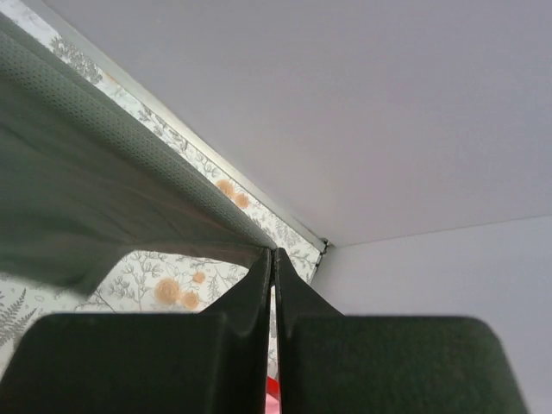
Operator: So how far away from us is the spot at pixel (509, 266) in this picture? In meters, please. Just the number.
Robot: 0.463
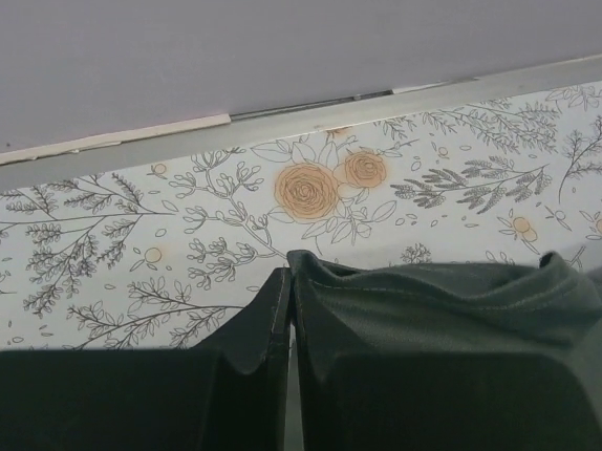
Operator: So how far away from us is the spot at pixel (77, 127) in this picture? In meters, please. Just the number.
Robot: 0.246
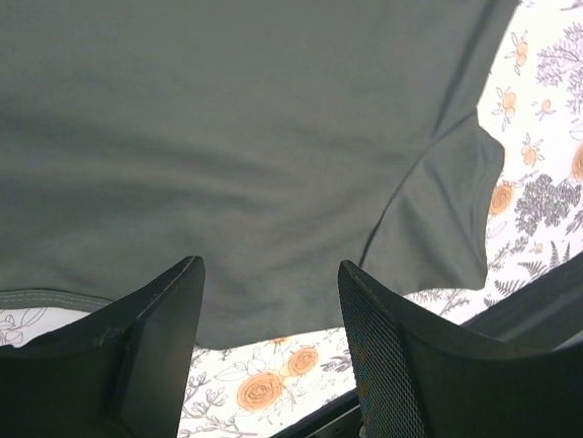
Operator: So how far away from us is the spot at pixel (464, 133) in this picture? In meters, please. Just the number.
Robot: 0.303
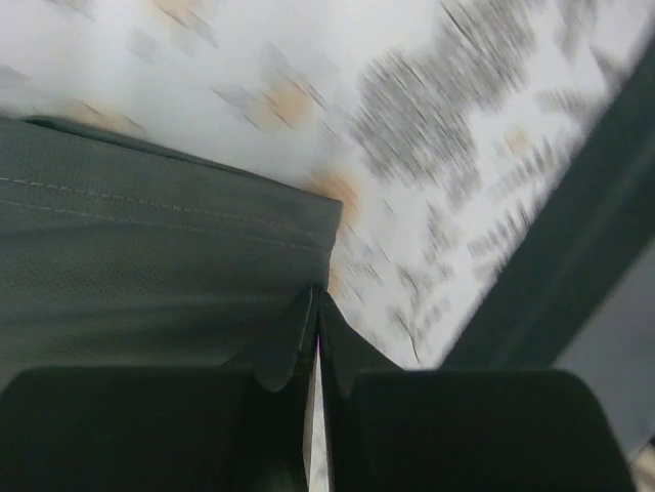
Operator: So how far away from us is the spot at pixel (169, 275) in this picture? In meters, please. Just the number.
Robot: 0.140
